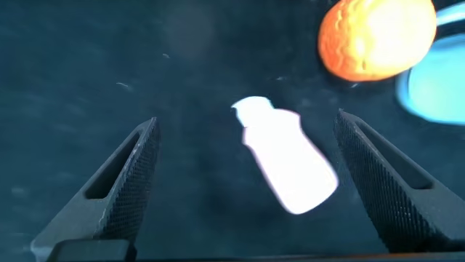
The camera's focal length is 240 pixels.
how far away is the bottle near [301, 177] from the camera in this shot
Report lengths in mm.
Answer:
204 millimetres
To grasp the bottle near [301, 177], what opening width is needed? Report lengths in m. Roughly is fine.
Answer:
0.05 metres
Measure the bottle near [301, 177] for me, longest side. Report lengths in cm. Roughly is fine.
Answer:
11 centimetres
